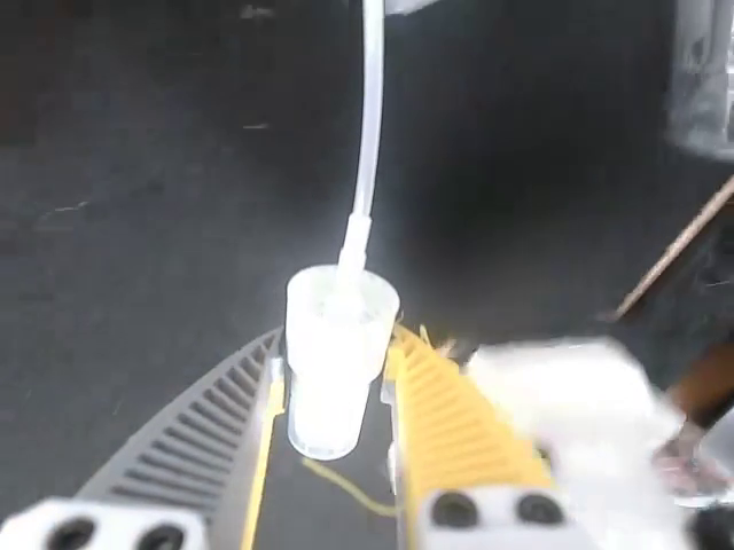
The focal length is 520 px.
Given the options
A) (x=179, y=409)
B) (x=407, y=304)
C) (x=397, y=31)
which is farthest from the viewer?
(x=407, y=304)

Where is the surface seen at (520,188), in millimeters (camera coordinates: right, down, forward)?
(53, -26, 166)

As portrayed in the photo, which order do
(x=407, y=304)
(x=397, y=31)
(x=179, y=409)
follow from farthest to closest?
(x=407, y=304)
(x=397, y=31)
(x=179, y=409)

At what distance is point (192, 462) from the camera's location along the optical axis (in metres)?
0.088

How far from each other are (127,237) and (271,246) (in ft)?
0.150

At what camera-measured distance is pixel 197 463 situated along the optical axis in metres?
0.088

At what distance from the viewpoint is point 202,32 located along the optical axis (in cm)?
14.0

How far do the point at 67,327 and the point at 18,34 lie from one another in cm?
9.5

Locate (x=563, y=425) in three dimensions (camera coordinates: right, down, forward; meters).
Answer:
(0.078, 0.059, 0.195)

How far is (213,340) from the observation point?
0.189 metres

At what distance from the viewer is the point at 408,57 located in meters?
0.145

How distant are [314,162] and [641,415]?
0.156 m

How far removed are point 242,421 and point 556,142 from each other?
0.123m

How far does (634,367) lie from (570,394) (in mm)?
27

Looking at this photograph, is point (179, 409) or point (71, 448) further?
point (71, 448)

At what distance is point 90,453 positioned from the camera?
21.2 centimetres

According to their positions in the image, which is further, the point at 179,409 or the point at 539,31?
the point at 539,31

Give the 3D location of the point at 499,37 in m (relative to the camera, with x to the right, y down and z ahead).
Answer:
(0.040, -0.064, 0.144)

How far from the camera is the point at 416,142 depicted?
157 millimetres

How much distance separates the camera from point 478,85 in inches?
5.91

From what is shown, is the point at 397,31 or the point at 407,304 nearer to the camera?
the point at 397,31

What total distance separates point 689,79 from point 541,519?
12.8cm

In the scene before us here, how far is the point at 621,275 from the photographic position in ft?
0.602
